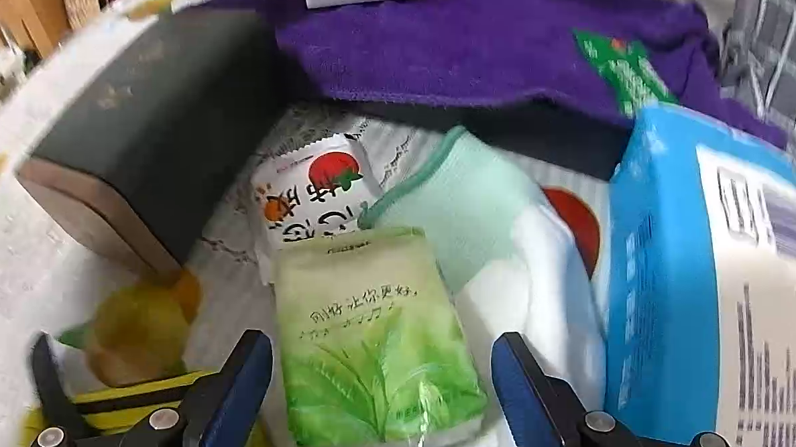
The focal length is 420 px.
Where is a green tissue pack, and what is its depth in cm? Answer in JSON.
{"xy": [382, 382], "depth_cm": 10.0}
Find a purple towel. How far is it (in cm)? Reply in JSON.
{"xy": [483, 34], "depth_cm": 24.9}
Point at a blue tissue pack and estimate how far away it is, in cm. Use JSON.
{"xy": [717, 303], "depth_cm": 8.7}
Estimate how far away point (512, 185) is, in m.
0.164
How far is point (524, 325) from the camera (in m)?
0.121
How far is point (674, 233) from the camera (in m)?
0.102
